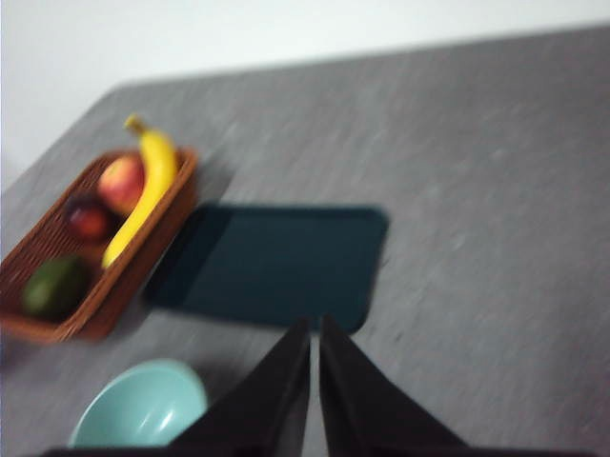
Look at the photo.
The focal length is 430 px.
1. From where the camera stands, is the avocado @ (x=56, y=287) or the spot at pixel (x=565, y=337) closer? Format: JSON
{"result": "spot at pixel (x=565, y=337)"}
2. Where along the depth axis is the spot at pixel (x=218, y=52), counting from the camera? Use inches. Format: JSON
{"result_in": 32.1}
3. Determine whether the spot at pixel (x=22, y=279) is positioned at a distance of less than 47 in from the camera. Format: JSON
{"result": true}
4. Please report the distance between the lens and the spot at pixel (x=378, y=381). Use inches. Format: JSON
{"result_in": 3.3}
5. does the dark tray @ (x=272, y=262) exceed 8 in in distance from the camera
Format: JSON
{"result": true}
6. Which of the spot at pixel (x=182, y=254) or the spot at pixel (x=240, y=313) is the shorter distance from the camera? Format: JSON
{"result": "spot at pixel (x=240, y=313)"}
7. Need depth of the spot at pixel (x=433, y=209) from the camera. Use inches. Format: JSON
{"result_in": 18.1}
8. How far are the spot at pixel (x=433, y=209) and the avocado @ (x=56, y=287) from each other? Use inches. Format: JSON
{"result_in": 16.9}
